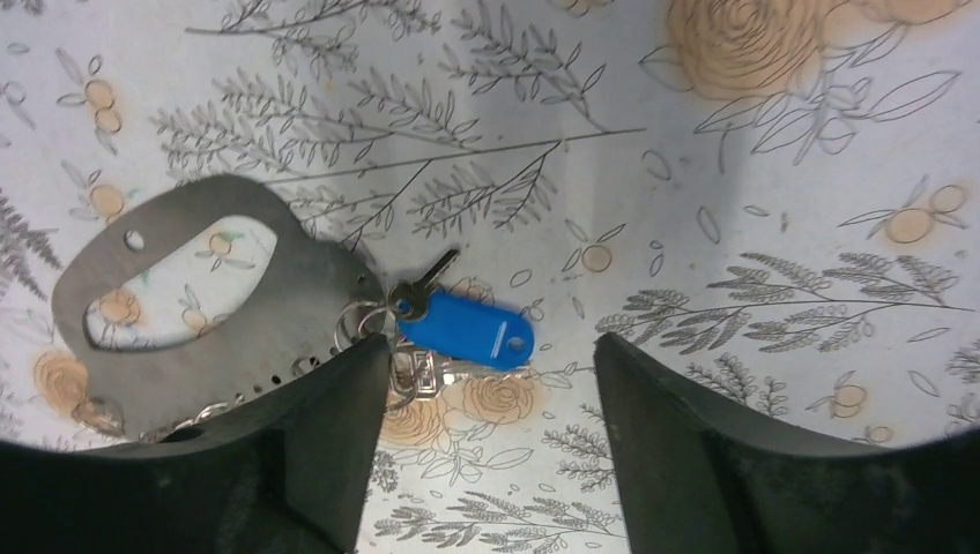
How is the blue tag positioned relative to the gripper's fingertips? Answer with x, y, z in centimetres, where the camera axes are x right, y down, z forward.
[-0.5, -0.1, 2.0]
